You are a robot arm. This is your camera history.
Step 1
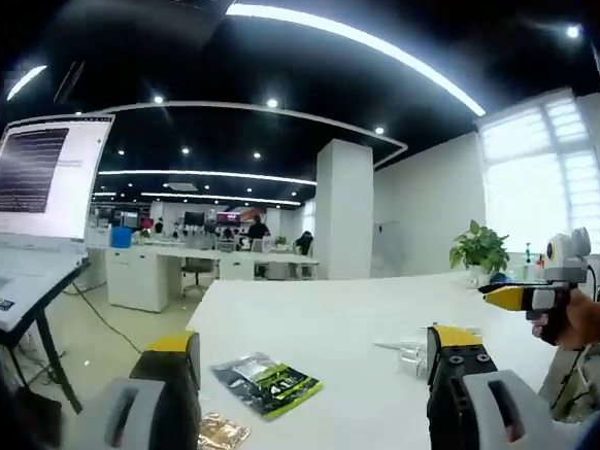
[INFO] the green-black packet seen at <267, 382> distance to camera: 0.3 meters
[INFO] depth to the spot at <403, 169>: 3.4 meters
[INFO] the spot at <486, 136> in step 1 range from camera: 1.8 meters
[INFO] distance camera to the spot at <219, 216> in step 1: 5.0 meters
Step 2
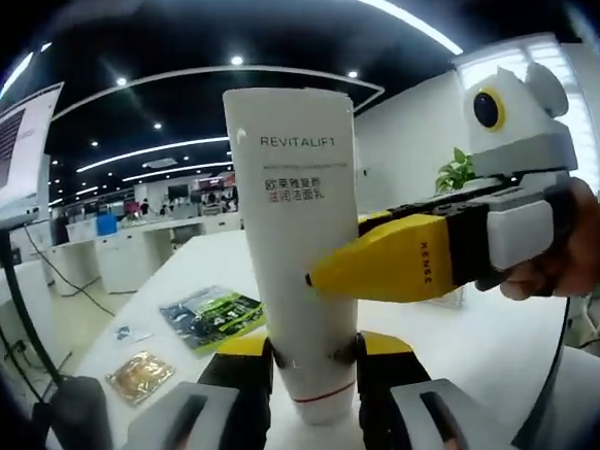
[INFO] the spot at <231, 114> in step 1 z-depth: 2.7 meters
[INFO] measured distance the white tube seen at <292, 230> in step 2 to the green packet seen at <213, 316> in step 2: 0.2 meters
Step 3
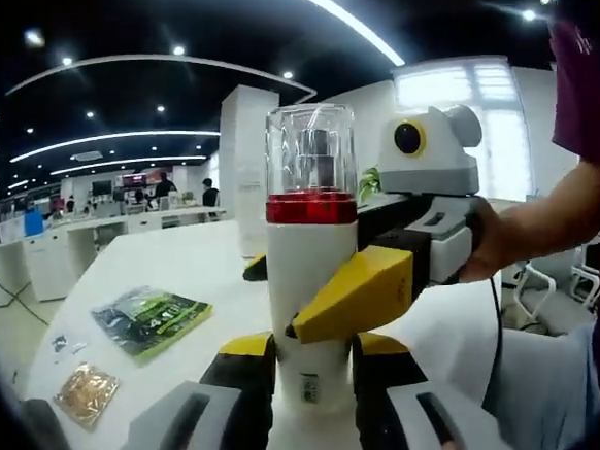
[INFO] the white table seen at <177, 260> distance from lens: 0.4 meters
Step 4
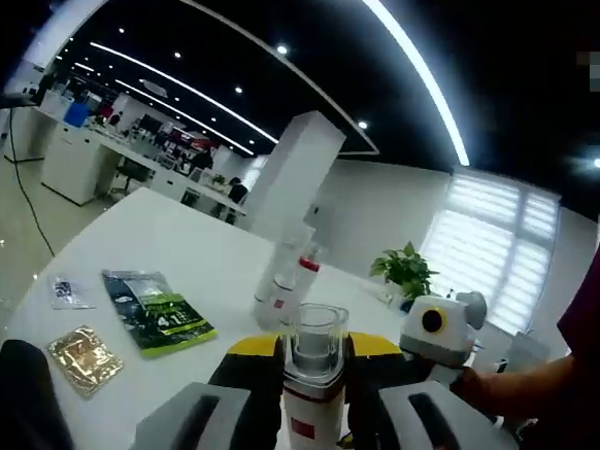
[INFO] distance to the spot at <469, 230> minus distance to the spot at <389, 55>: 0.5 meters
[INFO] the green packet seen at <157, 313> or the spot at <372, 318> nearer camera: the green packet seen at <157, 313>
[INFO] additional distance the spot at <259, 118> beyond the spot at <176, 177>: 2.1 meters
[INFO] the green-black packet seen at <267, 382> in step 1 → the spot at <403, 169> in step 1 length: 3.8 meters
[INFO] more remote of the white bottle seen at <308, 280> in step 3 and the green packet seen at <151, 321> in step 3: the green packet
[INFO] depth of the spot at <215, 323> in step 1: 0.5 meters
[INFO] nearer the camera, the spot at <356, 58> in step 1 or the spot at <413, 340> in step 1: the spot at <413, 340> in step 1
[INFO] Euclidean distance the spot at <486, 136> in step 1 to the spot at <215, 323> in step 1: 3.2 meters
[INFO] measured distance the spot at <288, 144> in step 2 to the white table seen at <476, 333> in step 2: 0.2 meters
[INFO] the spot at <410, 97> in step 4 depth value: 1.9 meters
